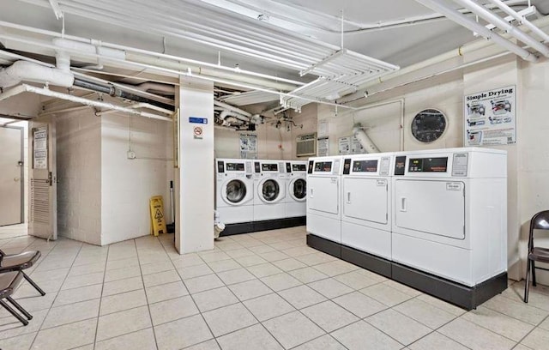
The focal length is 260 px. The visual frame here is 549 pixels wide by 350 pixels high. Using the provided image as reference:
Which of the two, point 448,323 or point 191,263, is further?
point 191,263

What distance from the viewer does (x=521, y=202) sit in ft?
9.50

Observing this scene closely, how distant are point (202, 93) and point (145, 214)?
2600 millimetres

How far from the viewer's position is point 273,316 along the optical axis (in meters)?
2.24

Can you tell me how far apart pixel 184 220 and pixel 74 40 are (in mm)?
2446

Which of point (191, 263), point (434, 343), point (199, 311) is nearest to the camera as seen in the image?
point (434, 343)

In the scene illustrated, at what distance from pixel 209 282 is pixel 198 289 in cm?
18

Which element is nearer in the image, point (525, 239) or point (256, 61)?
point (525, 239)

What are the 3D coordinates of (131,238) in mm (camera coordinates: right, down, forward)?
(-2582, 1140, 4754)

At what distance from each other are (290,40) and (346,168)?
6.09 ft

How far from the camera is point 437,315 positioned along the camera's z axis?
226cm

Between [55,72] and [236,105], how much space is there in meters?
3.27

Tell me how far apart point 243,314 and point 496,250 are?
8.27ft

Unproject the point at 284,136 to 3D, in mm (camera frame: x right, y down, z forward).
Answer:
(264, -1021, 7031)

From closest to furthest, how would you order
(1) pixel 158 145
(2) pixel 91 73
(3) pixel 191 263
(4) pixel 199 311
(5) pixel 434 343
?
(5) pixel 434 343 < (4) pixel 199 311 < (3) pixel 191 263 < (2) pixel 91 73 < (1) pixel 158 145

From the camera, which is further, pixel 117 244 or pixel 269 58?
pixel 117 244

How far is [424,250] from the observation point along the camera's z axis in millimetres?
2670

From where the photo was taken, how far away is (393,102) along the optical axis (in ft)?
14.1

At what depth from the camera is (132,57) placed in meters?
2.95

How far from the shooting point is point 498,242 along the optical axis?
8.62 ft

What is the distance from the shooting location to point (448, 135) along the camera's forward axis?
362 centimetres

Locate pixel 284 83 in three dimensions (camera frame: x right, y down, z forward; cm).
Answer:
(16, -147, 423)

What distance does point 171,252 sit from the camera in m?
3.97
